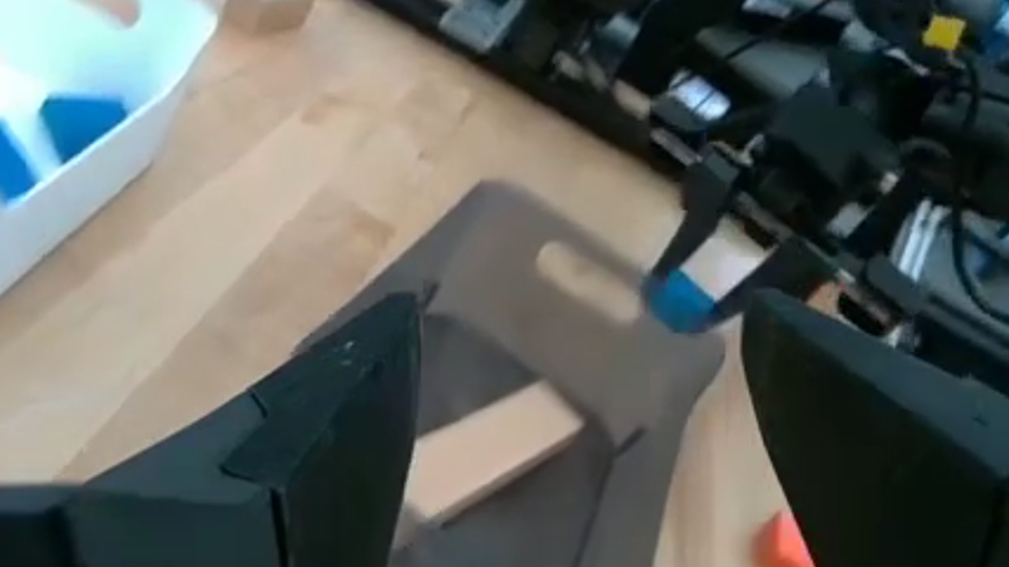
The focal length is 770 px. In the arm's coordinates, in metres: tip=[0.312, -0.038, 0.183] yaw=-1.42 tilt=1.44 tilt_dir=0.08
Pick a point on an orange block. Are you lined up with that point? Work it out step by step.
Orange block: at (785, 561)
Where the gripper would land if it went straight down: below the image
Error right in the image ≈ 0.231 m
Error up in the image ≈ 0.150 m
Image right, in the arm's axes = (cos(yaw), sin(yaw)) = (cos(-1.42), sin(-1.42)) = (0.150, -0.989)
Image up, in the arm's axes = (-sin(yaw), cos(yaw)) = (0.989, 0.150)
Move = error right · image right + error up · image up = 0.231 · (0.150, -0.989) + 0.150 · (0.989, 0.150) = (0.183, -0.206) m
Goal = tip + move = (0.312, -0.038) + (0.183, -0.206) = (0.495, -0.244) m
Length of the move = √(0.183² + (-0.206)²) = 0.276 m
Lined up (within 0.02 m)? 0.276 ≥ 0.02, so no
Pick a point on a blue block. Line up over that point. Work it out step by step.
Blue block: at (81, 119)
Where the gripper would land if it went straight down: below the image
Error right in the image ≈ -0.150 m
Error up in the image ≈ 0.242 m
Image right, in the arm's axes = (cos(yaw), sin(yaw)) = (cos(-1.42), sin(-1.42)) = (0.150, -0.989)
Image up, in the arm's axes = (-sin(yaw), cos(yaw)) = (0.989, 0.150)
Move = error right · image right + error up · image up = -0.150 · (0.150, -0.989) + 0.242 · (0.989, 0.150) = (0.217, 0.185) m
Goal = tip + move = (0.312, -0.038) + (0.217, 0.185) = (0.529, 0.147) m
Length of the move = √(0.217² + 0.185²) = 0.285 m
Lined up to begin with (within 0.02 m)? 0.285 ≥ 0.02, so no
